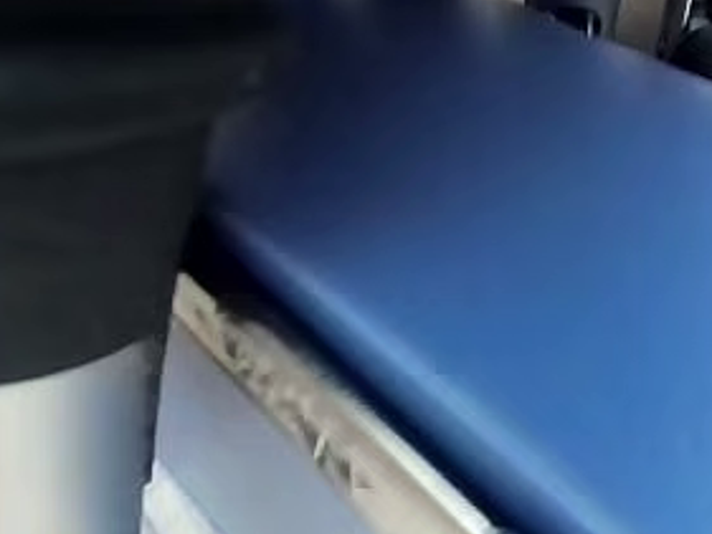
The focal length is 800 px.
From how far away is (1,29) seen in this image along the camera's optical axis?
51 mm

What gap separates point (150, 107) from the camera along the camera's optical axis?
0.193ft

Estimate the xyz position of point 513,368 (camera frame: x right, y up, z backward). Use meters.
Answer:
(0.014, -0.009, -0.071)

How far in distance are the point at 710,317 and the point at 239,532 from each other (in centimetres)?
7.4

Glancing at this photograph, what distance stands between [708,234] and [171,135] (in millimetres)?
55

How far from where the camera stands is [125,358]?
0.241 feet

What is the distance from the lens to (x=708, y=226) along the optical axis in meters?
0.083

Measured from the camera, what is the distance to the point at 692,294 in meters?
0.077

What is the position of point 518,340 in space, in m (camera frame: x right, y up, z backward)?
(0.015, -0.007, -0.073)

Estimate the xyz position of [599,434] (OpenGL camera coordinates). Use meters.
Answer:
(0.020, -0.014, -0.067)

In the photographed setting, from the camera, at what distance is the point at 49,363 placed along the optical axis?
0.222ft

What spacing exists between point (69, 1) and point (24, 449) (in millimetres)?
39

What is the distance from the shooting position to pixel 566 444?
6.6cm

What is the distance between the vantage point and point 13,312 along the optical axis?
0.064m

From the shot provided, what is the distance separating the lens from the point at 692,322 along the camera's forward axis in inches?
2.96
